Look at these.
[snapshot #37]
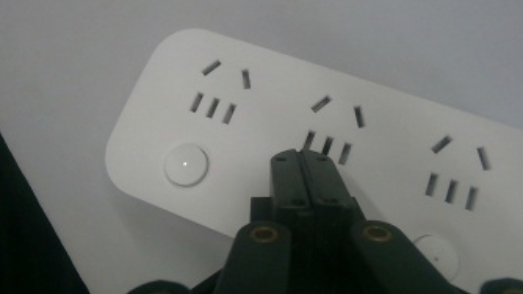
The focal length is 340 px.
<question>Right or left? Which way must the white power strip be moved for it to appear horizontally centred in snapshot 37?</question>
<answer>left</answer>
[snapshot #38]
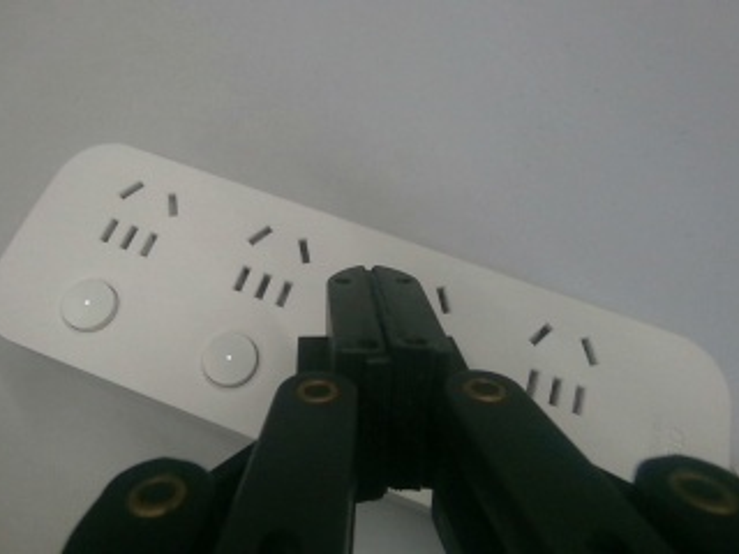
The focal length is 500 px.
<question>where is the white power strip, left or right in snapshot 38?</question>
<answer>left</answer>
